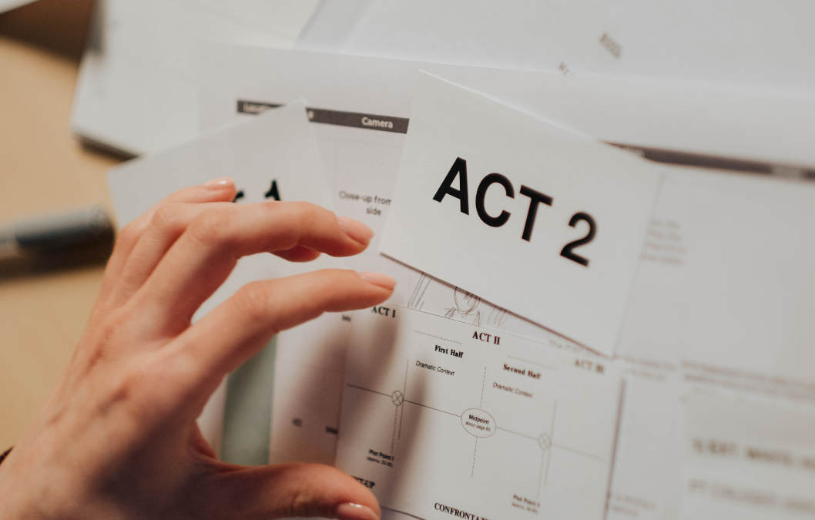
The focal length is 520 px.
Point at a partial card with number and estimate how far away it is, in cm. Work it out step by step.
Pixel: (521, 212)
Edges: (407, 139), (629, 283)
Apparent size = sqrt((629 - 407)^2 + (283 - 139)^2) = 265 px
True size: about 9.5 cm
Depth = focal length * true size / apparent size = 520 * 9.5 / 265 = 18.6 cm
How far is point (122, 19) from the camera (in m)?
0.243
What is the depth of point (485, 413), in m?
0.190
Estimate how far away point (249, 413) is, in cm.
22.2
